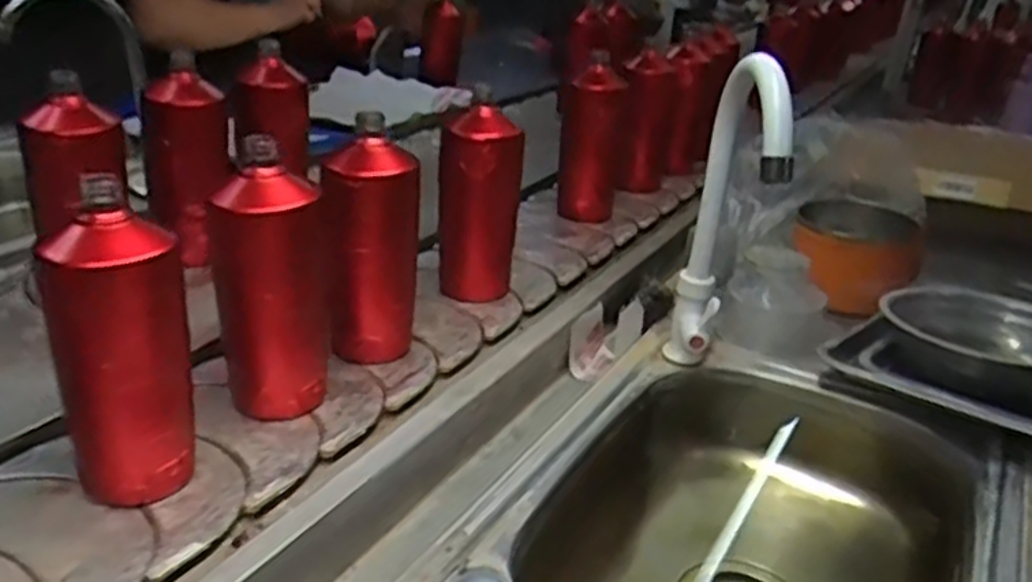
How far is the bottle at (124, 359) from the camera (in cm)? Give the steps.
Opposite edges: (95, 173), (148, 503)
True size ~ 21.5 cm
Size in pixels = sqrt((148 - 95)**2 + (503 - 173)**2) = 334 px
Focal length ~ 870 px
Distance = focal length * true size / size in pixels = 870 * 21.5 / 334 = 56.0 cm
